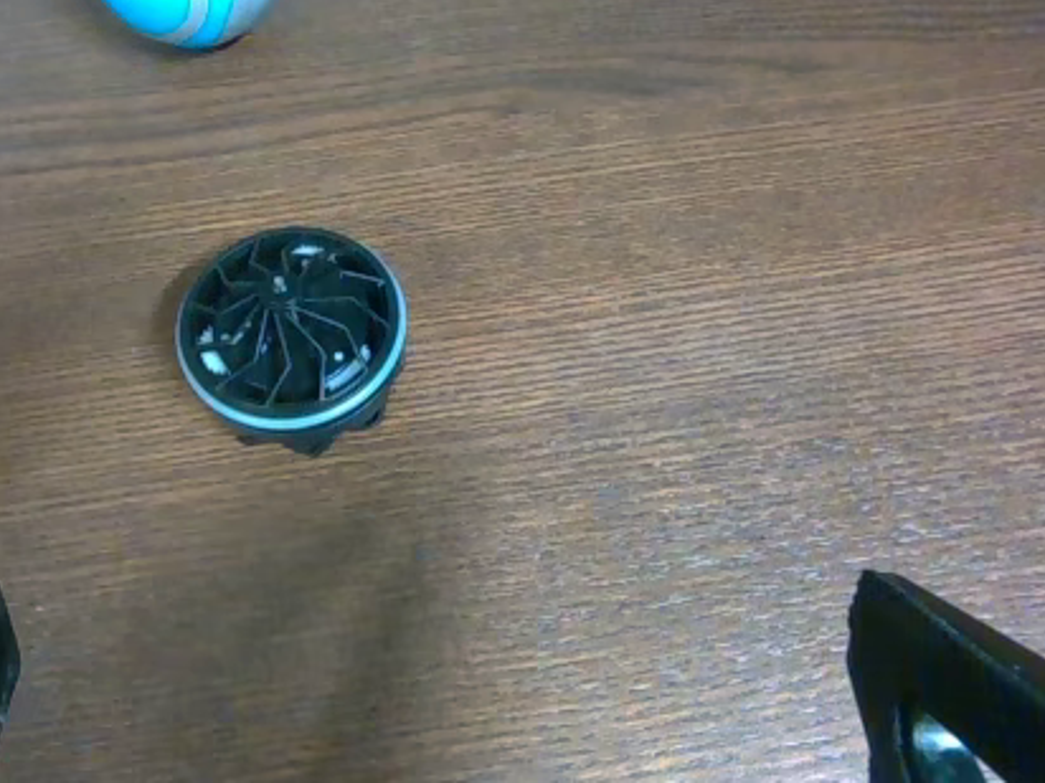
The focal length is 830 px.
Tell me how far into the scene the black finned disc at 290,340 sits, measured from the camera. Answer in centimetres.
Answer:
Depth: 18.4 centimetres.
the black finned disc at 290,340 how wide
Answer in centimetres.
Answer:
Maybe 5.2 centimetres.
